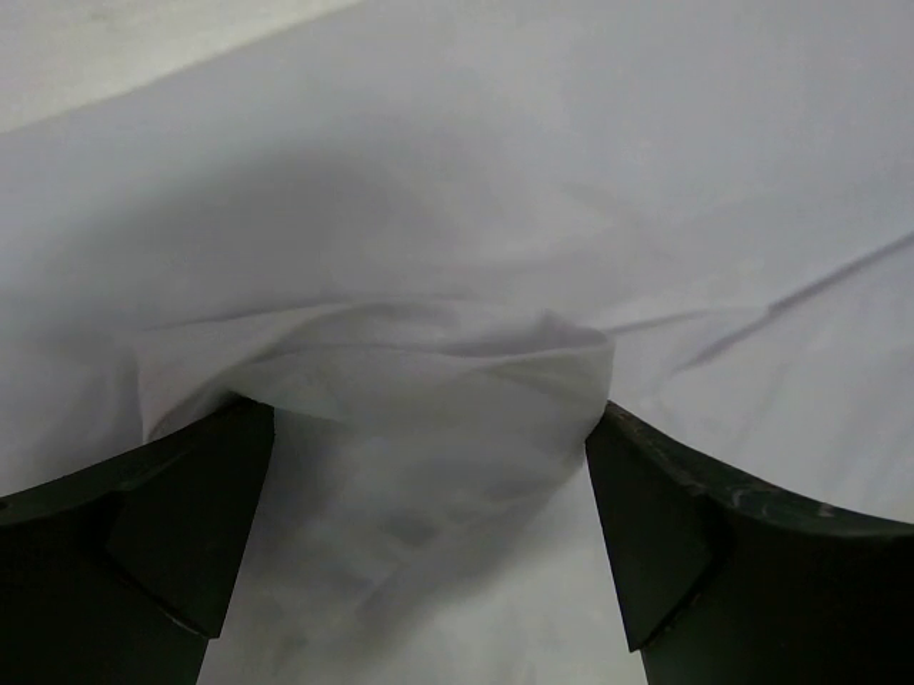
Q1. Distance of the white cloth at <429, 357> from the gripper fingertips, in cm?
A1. 1.5

